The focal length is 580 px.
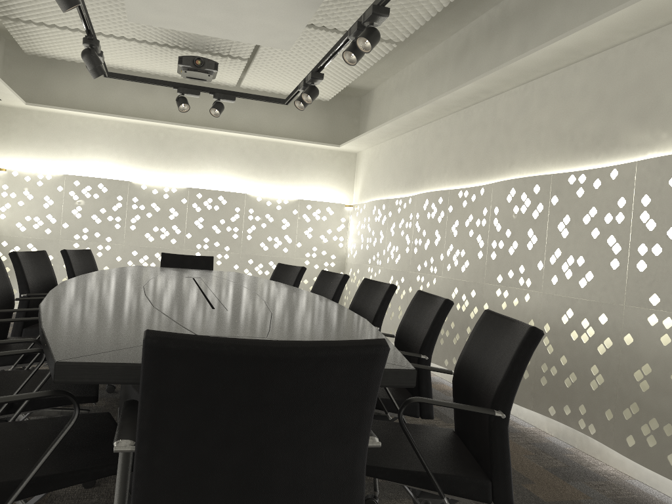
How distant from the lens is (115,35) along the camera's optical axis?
477 centimetres

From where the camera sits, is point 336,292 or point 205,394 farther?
point 336,292

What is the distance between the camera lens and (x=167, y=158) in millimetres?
6163

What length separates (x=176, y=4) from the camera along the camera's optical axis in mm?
3155

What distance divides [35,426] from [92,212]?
4.73 m

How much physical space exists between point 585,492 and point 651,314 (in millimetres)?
798

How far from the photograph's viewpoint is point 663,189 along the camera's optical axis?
2.45 meters

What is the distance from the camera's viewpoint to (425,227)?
15.3 ft

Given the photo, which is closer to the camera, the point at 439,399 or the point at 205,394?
the point at 205,394

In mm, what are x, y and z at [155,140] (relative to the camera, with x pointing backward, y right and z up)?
(-6121, -1902, 1170)

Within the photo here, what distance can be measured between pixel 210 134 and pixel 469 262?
3.52m

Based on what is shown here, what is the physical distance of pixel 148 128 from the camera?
6.10m

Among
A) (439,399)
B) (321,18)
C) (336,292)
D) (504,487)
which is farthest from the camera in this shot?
(321,18)

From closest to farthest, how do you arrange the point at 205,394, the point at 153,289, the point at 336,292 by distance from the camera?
the point at 205,394, the point at 153,289, the point at 336,292

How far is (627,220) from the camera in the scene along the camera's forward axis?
8.67ft

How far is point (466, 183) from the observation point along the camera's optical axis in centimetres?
423

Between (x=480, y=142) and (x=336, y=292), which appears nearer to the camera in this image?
(x=336, y=292)

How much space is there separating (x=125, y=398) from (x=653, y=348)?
84.7 inches

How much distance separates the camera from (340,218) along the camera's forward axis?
657cm

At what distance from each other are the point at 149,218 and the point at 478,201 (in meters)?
3.54

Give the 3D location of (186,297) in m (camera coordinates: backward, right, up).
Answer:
(-2.37, -0.61, -0.19)

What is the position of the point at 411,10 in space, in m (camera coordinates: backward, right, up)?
(-3.79, 0.49, 1.57)

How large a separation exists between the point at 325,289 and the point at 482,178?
1.35 metres
